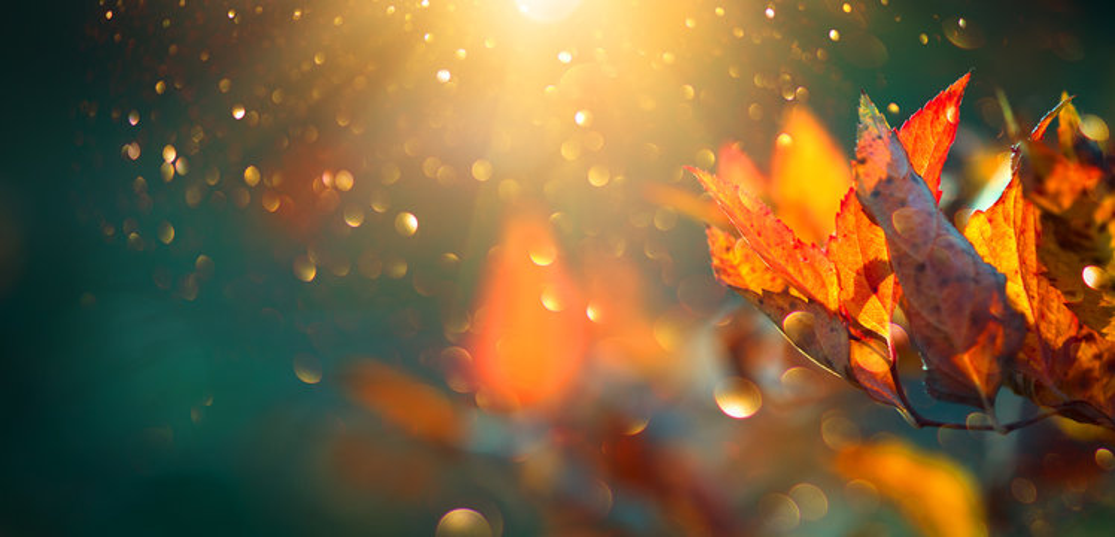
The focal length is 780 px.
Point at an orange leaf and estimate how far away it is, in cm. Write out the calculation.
Pixel: (935, 273)
Endpoints: (860, 100), (992, 402)
Span in the image = sqrt((992 - 860)^2 + (402 - 100)^2) = 330 px
True span: about 7.5 cm
Depth = focal length * true span / span in the image = 780 * 7.5 / 330 = 17.7 cm
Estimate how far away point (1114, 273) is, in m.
0.174
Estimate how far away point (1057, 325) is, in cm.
18.8
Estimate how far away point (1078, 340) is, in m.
0.187
